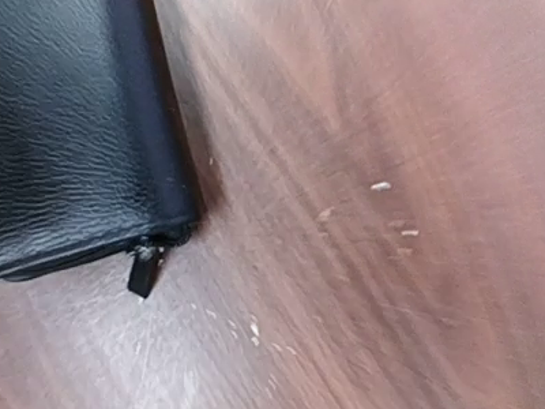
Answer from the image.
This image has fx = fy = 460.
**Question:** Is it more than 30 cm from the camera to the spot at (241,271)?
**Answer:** No

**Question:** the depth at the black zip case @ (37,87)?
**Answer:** 15.7 cm

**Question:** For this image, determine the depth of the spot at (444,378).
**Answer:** 17.7 cm

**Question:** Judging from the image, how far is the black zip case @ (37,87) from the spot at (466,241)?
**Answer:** 18.0 cm

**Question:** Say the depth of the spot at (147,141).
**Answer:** 16.0 cm

